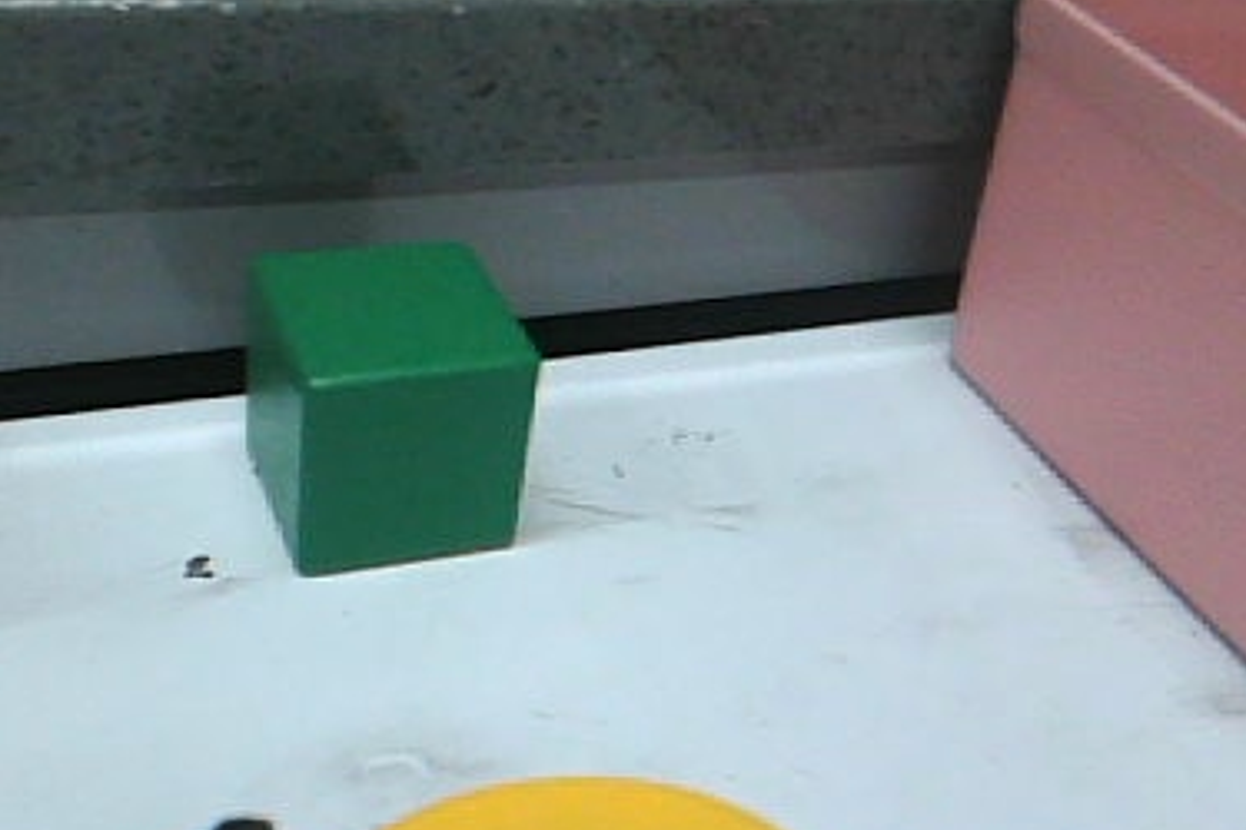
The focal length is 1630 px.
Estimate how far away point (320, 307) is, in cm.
33.0
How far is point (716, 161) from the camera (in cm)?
39.3
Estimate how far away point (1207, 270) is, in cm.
33.7
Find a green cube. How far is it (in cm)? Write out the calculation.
Pixel: (393, 363)
Opposite edges: (393, 247), (393, 562)
Apparent size = 562 − 247 = 315 px
Real size ≈ 6.7 cm
Distance from the camera = focal length × real size / apparent size = 1630 × 6.7 / 315 = 34.7 cm
